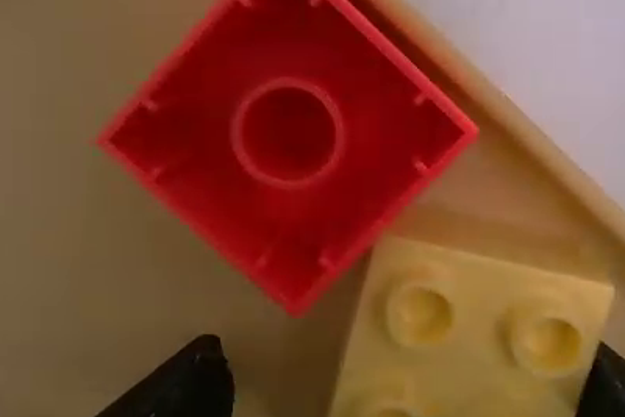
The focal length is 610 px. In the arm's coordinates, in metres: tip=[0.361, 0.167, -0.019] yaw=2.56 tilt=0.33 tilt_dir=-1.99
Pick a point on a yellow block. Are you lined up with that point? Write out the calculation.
Yellow block: pixel (467, 378)
Going straight down, the gripper lands at: (396, 370)
Error right in the image ~ 0.010 m
Error up in the image ~ 0.009 m
Image right, in the arm's axes = (cos(yaw), sin(yaw)) = (cos(2.56), sin(2.56)) = (-0.836, 0.549)
Image up, in the arm's axes = (-sin(yaw), cos(yaw)) = (-0.549, -0.836)
Move = error right * image right + error up * image up = 0.010 * (-0.836, 0.549) + 0.009 * (-0.549, -0.836) = (-0.013, -0.002) m
Goal = tip + move = (0.361, 0.167) + (-0.013, -0.002) = (0.348, 0.165) m
Distance to move = sqrt((-0.013)**2 + (-0.002)**2) = 0.013 m
Lined up (within 0.02 m)? 0.013 < 0.02, so yes
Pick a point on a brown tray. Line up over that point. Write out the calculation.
Brown tray: pixel (67, 238)
Going straight down, the gripper lands at: (396, 370)
Error right in the image ~ -0.051 m
Error up in the image ~ 0.020 m
Image right, in the arm's axes = (cos(yaw), sin(yaw)) = (cos(2.56), sin(2.56)) = (-0.836, 0.549)
Image up, in the arm's axes = (-sin(yaw), cos(yaw)) = (-0.549, -0.836)
Move = error right * image right + error up * image up = -0.051 * (-0.836, 0.549) + 0.020 * (-0.549, -0.836) = (0.032, -0.045) m
Goal = tip + move = (0.361, 0.167) + (0.032, -0.045) = (0.393, 0.122) m
Distance to move = sqrt(0.032**2 + (-0.045)**2) = 0.055 m
Lined up to begin with (within 0.02 m)? 0.055 >= 0.02, so no
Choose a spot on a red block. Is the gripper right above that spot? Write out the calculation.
Red block: pixel (288, 131)
Going straight down, the gripper lands at: (396, 370)
Error right in the image ~ -0.012 m
Error up in the image ~ 0.039 m
Image right, in the arm's axes = (cos(yaw), sin(yaw)) = (cos(2.56), sin(2.56)) = (-0.836, 0.549)
Image up, in the arm's axes = (-sin(yaw), cos(yaw)) = (-0.549, -0.836)
Move = error right * image right + error up * image up = -0.012 * (-0.836, 0.549) + 0.039 * (-0.549, -0.836) = (-0.011, -0.039) m
Goal = tip + move = (0.361, 0.167) + (-0.011, -0.039) = (0.350, 0.128) m
Distance to move = sqrt((-0.011)**2 + (-0.039)**2) = 0.041 m
Lined up (within 0.02 m)? 0.041 >= 0.02, so no
